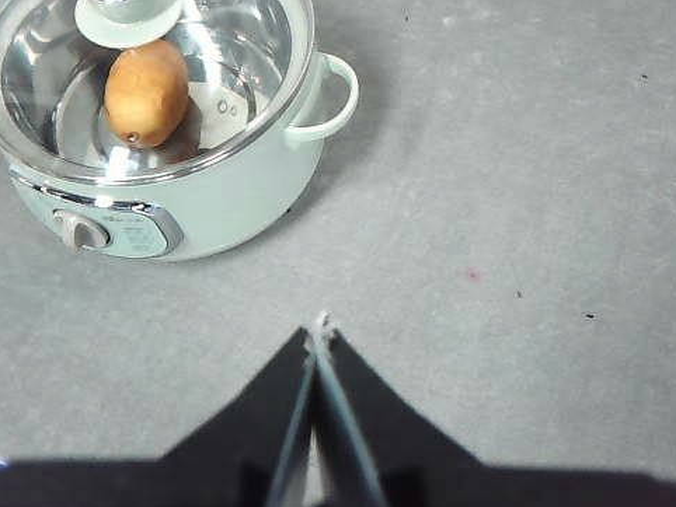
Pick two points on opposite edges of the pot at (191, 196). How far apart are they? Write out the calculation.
Physical size ≈ 23.0 cm
Edge pixels: (9, 172), (310, 3)
Size in the image = √((310 − 9)² + (172 − 3)²) = 345 px
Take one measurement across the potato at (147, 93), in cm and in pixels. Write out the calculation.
Physical size ≈ 5.8 cm
Edge pixels: (105, 93), (187, 93)
Size in the image = 187 − 105 = 82 px
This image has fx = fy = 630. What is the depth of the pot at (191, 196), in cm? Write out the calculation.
Depth = focal length × physical size / size in the image = 630 × 23.0 / 345 = 42.0 cm
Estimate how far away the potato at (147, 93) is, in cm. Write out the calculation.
Depth = focal length × physical size / size in the image = 630 × 5.8 / 82 = 44.6 cm
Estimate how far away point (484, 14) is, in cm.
61.7
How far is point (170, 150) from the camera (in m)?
0.486
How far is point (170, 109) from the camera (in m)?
0.468
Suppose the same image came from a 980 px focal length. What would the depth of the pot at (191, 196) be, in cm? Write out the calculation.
Depth = focal length × physical size / size in the image = 980 × 23.0 / 345 = 65.3 cm
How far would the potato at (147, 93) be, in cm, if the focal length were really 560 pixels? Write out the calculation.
Depth = focal length × physical size / size in the image = 560 × 5.8 / 82 = 39.6 cm
